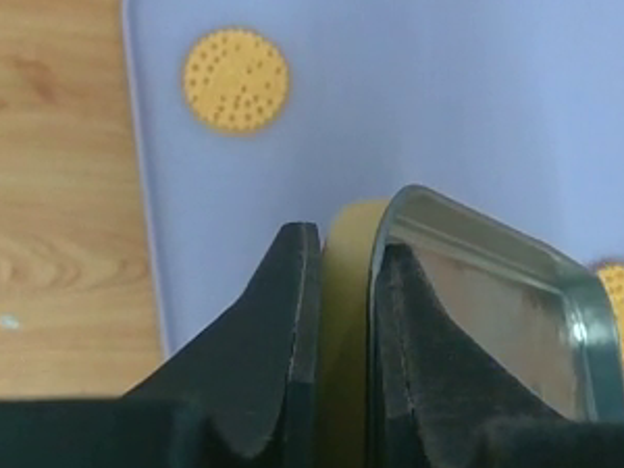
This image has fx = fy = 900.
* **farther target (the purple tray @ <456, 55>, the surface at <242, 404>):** purple tray @ <456, 55>
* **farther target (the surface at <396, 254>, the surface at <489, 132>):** surface at <489, 132>
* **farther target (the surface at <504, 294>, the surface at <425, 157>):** surface at <425, 157>
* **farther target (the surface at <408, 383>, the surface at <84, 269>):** surface at <84, 269>
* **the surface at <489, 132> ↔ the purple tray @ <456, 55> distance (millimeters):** 40
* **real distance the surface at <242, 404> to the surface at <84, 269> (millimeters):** 334
